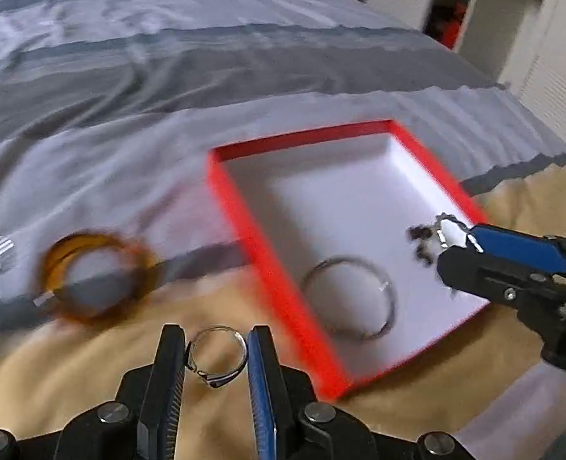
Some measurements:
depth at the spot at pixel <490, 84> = 666 mm
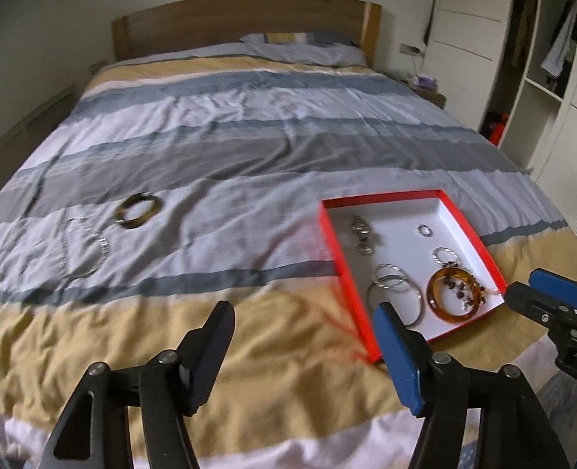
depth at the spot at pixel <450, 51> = 1248 mm
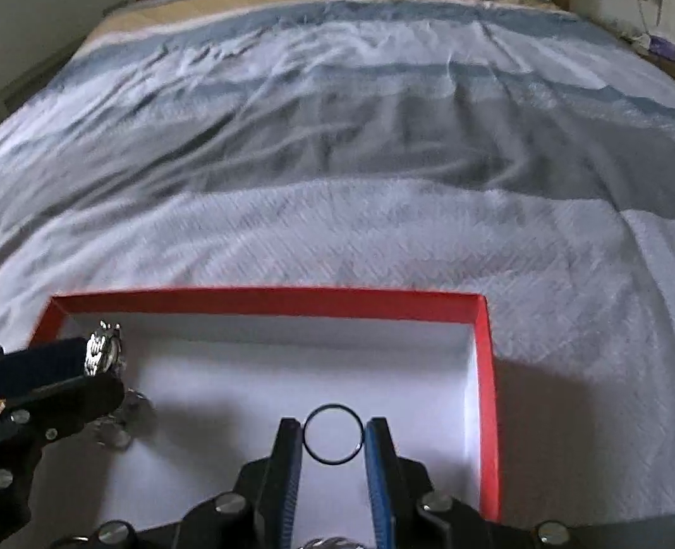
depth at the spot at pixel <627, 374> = 130 mm
